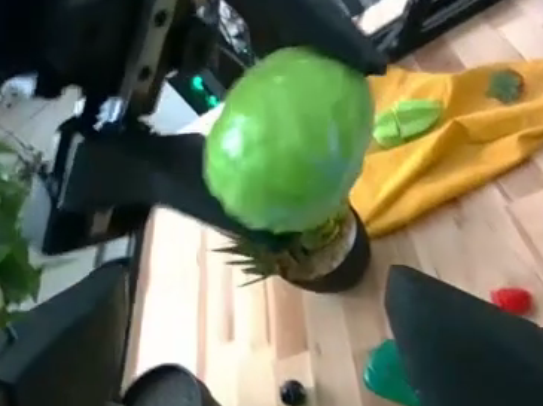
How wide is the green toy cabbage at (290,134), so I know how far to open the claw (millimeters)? I'd put it at 37 mm.
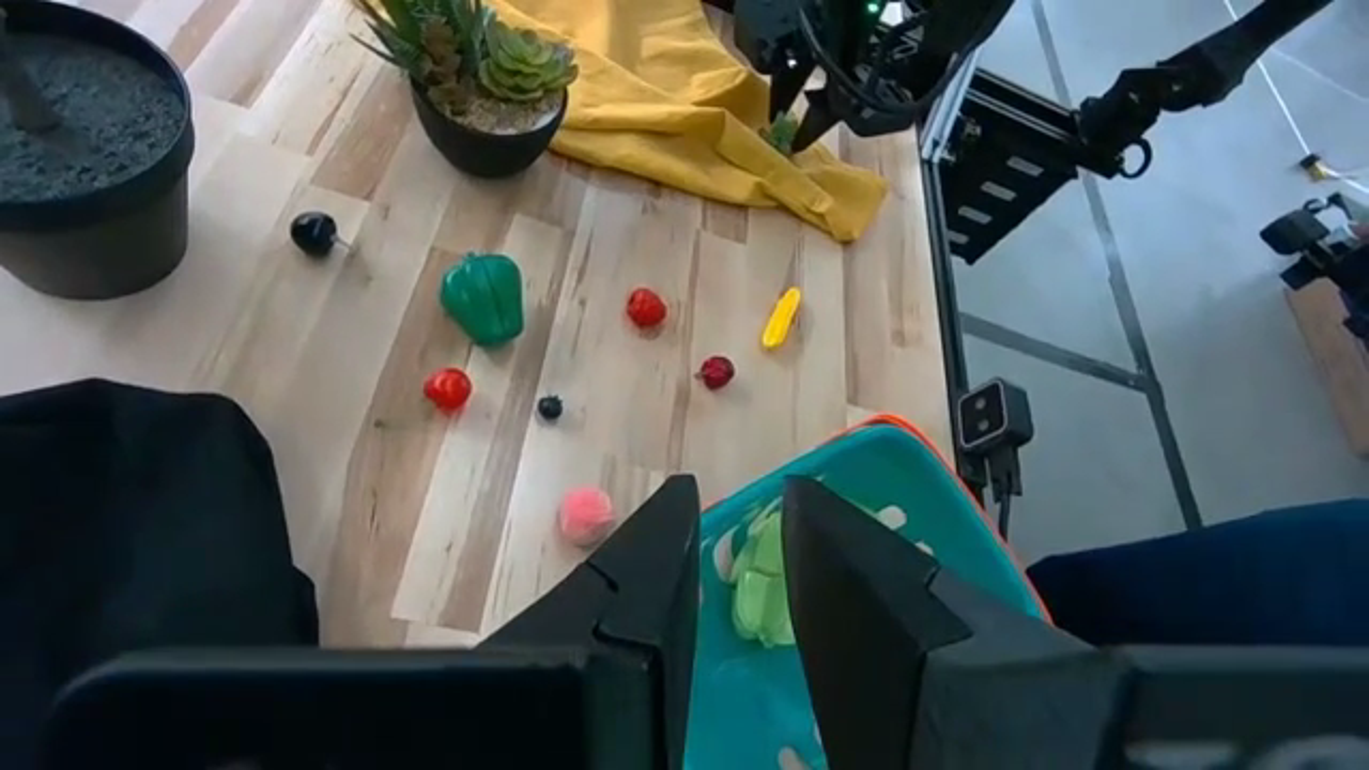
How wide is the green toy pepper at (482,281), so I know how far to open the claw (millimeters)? I'd put it at 45 mm.
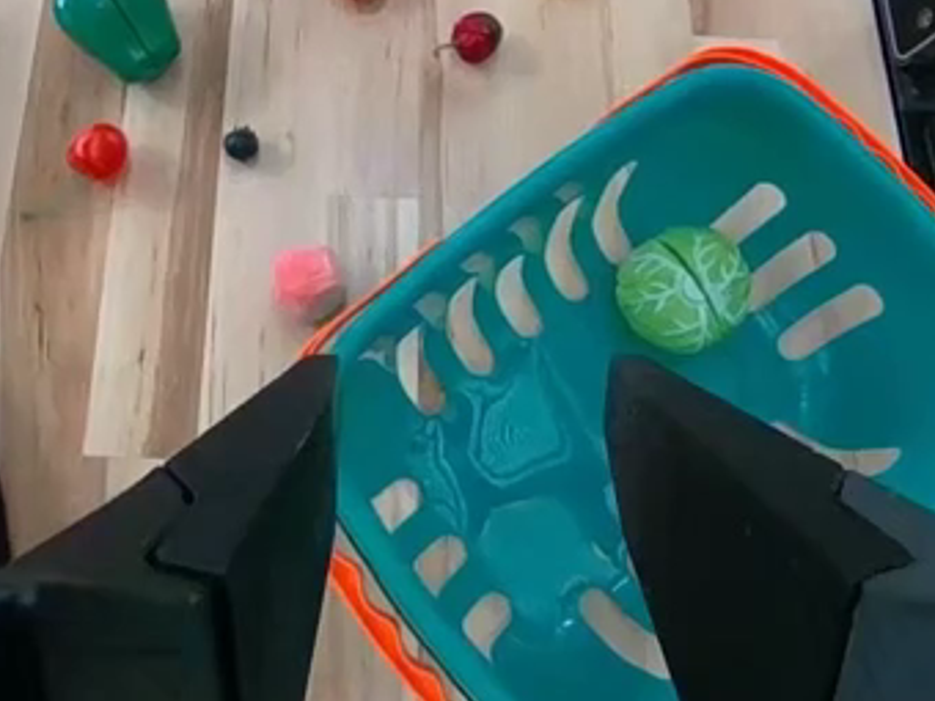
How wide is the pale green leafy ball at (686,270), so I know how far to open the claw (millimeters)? I'd put it at 52 mm.
